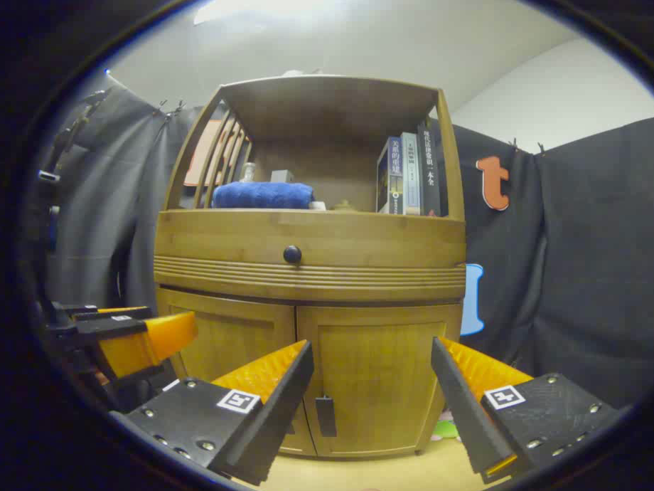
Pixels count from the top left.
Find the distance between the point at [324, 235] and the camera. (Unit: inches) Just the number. 12.9
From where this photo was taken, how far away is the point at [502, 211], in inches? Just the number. 27.6
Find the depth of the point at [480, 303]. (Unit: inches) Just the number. 26.0
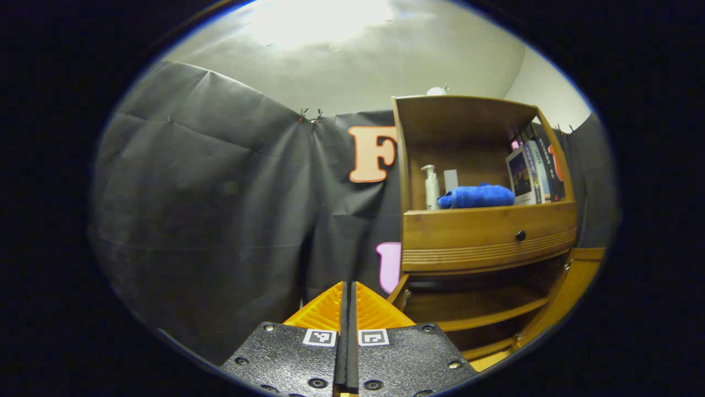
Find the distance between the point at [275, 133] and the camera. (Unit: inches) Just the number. 24.4
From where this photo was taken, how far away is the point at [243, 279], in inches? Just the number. 16.5
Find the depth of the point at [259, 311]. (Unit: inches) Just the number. 16.6
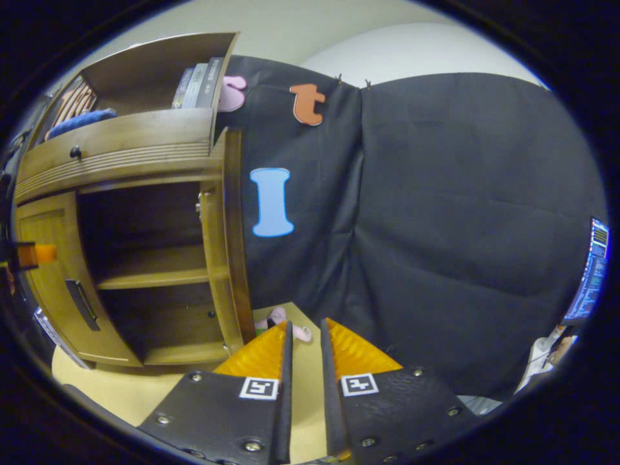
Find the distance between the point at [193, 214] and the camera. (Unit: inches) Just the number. 24.8
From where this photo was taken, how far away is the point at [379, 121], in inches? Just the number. 32.7
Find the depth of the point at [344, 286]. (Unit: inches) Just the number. 41.1
